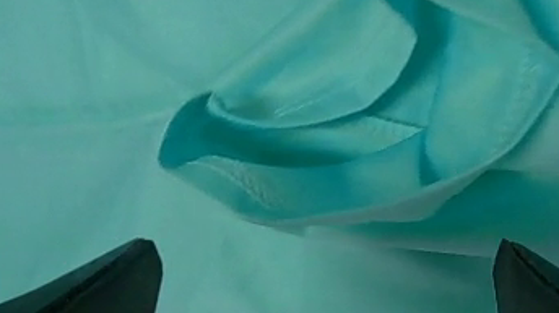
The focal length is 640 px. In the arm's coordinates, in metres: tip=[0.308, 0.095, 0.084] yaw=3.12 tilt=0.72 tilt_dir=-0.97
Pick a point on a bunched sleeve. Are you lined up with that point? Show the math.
Bunched sleeve: at (387, 109)
Going straight down, the gripper lands at: (419, 183)
Offset right in the image: about -0.016 m
Offset up in the image: about 0.020 m
Image right, in the arm's axes = (cos(yaw), sin(yaw)) = (cos(3.12), sin(3.12)) = (-1.000, 0.022)
Image up, in the arm's axes = (-sin(yaw), cos(yaw)) = (-0.022, -1.000)
Move = offset right * image right + offset up * image up = -0.016 * (-1.000, 0.022) + 0.020 * (-0.022, -1.000) = (0.016, -0.020) m
Target = tip + move = (0.308, 0.095) + (0.016, -0.020) = (0.324, 0.075) m
Length of the move = sqrt(0.016^2 + (-0.020)^2) = 0.026 m
Lined up (within 0.02 m)? 0.026 >= 0.02, so no
